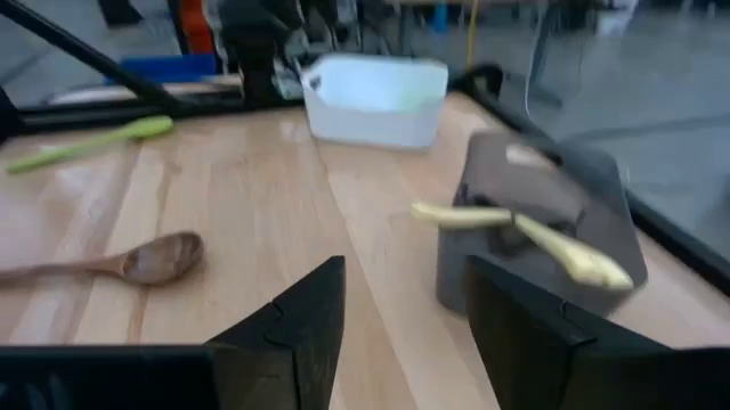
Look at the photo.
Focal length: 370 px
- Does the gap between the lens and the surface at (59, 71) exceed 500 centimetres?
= No
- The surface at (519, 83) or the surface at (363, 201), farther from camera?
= surface at (519, 83)
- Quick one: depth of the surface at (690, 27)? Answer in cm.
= 444
